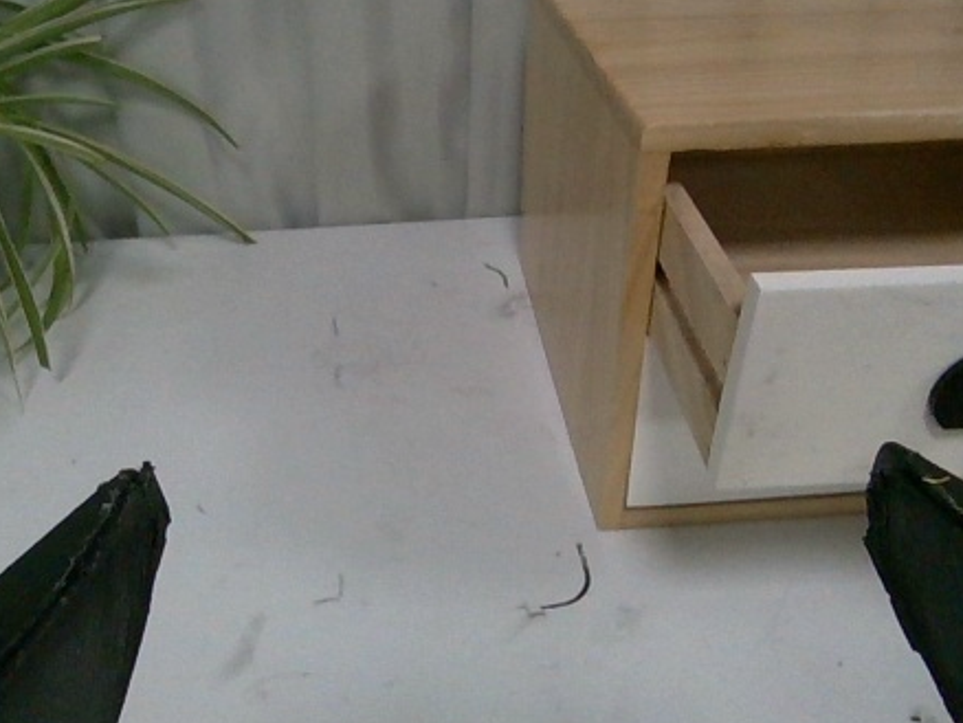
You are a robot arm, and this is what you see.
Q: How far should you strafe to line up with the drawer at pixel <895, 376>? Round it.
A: I'd say 14 cm right.
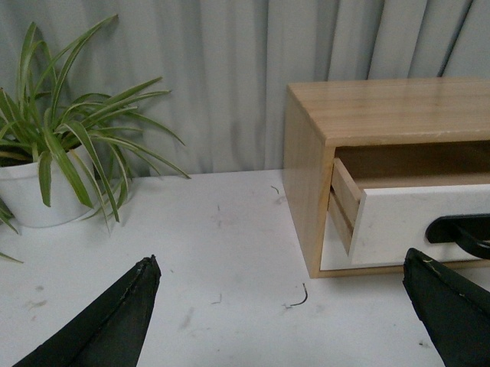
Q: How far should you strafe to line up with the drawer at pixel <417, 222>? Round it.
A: I'd say 14 cm right.
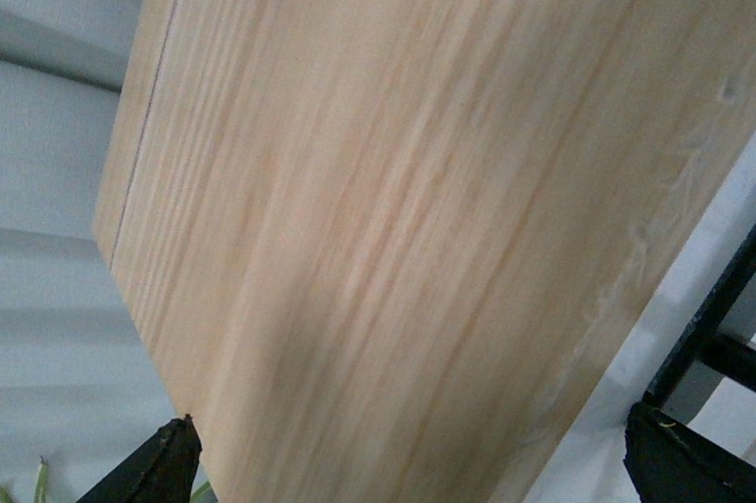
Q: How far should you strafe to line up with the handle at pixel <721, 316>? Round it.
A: I'd say 6 cm right.
